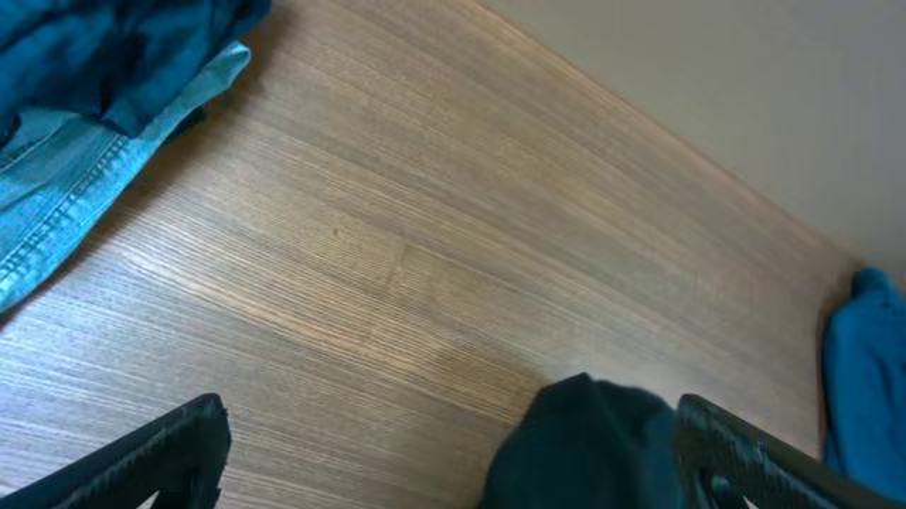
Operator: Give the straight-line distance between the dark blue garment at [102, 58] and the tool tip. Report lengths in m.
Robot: About 0.268 m.
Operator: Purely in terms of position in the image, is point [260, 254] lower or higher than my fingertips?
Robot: Higher.
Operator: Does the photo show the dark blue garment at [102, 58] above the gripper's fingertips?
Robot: Yes.
